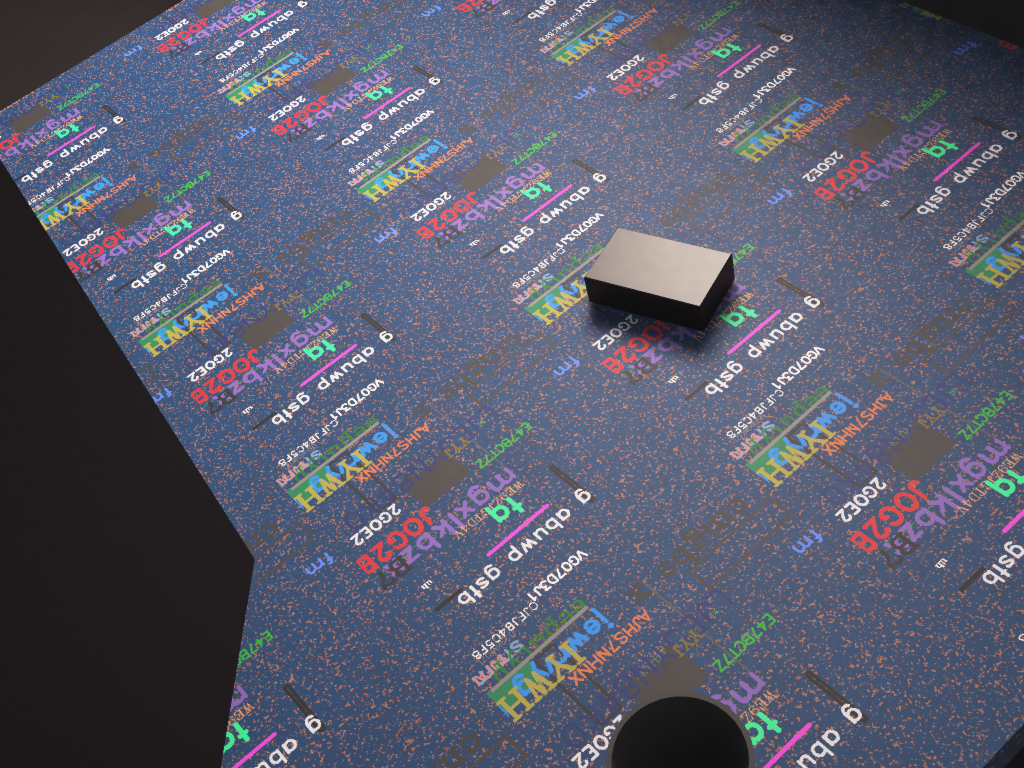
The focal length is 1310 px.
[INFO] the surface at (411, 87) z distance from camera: 124 cm.
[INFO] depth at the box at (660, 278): 97 cm.
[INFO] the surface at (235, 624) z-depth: 75 cm.
